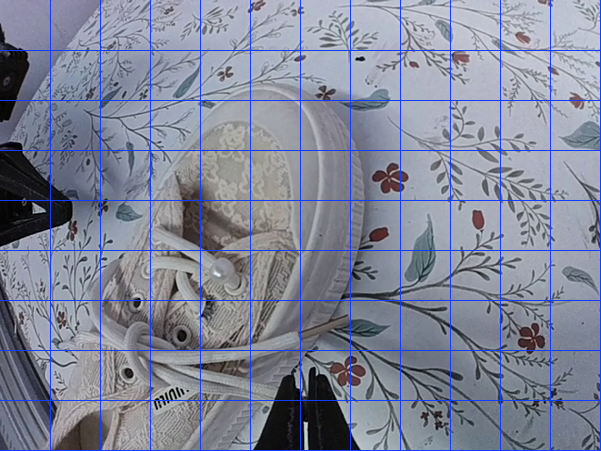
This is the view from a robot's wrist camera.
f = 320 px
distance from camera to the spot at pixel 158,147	21.5cm
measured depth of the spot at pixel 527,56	14.6cm
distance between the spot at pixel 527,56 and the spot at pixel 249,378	23.1cm
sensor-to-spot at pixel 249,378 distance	11.3cm
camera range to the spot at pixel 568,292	11.2cm
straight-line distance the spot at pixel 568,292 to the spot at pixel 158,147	26.7cm
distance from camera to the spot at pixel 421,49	16.9cm
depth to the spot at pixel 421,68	16.6cm
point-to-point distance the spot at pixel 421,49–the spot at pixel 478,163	8.3cm
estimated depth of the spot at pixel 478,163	14.3cm
